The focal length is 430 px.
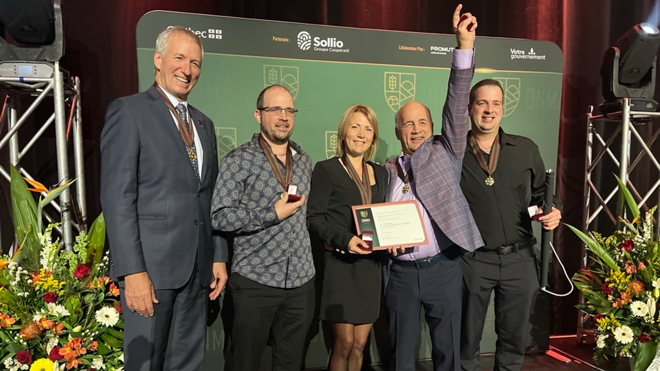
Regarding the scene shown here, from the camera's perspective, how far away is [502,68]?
346cm

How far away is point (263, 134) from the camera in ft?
7.37

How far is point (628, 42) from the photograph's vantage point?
330 centimetres

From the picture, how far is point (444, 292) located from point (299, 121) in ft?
5.25

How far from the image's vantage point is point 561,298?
4188 mm

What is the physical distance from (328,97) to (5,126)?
2353 millimetres

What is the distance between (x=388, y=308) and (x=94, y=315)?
155cm

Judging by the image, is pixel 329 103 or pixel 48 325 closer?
pixel 48 325

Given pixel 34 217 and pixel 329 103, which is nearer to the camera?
pixel 34 217

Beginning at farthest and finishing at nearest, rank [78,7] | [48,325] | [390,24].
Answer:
[390,24] > [78,7] > [48,325]

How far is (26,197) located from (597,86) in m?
4.69

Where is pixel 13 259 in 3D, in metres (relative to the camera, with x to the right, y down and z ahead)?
(-1.66, 0.39, 2.23)

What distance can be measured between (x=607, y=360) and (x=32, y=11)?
14.2 feet

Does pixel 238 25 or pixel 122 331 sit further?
pixel 238 25

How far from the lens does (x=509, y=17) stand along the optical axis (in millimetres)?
3938

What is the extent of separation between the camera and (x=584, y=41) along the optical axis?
13.3ft

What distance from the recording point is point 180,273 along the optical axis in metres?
1.85

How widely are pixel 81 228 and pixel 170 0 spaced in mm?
1877

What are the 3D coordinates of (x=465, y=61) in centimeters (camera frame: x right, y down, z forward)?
(68, -63, 216)

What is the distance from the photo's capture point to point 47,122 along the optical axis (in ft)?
8.51

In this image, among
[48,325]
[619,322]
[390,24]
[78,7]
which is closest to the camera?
[48,325]

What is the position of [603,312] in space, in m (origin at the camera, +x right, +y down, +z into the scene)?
(1.78, 0.83, 2.79)

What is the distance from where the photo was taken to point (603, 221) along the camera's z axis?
4141 mm
